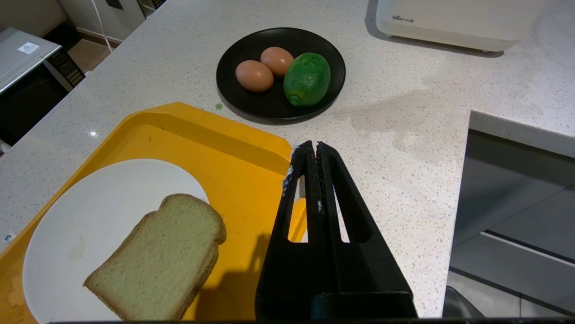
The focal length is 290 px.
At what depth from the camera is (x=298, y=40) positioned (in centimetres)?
50.4

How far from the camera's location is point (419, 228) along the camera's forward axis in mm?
345

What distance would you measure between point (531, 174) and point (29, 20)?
7.549 ft

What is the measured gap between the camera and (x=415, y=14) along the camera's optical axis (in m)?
0.463

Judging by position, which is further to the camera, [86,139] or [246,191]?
[86,139]

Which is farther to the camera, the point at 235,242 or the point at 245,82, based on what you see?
the point at 245,82

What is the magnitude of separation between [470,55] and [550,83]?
0.420ft

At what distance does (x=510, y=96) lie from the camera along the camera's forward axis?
450 mm

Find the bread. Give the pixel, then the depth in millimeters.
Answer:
[157,256], 308 millimeters

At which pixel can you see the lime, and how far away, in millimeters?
(307, 79), 392 millimeters

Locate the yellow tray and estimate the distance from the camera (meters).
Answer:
(201, 139), 0.403 meters

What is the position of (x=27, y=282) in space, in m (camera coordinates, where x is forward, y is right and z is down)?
(0.302, -0.278, 0.127)

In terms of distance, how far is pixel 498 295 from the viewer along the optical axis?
42.00 inches

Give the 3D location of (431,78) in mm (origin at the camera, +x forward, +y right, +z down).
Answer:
(472, 234, -138)

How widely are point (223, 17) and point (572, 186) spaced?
713 mm

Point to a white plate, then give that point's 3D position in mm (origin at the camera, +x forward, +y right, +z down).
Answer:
(90,216), at (345, -239, 64)

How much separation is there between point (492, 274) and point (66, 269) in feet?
3.839

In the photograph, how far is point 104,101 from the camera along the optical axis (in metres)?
0.453

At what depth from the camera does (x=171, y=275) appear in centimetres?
29.5

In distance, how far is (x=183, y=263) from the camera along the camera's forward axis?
0.299 metres

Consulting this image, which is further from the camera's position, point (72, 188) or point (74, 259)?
point (72, 188)
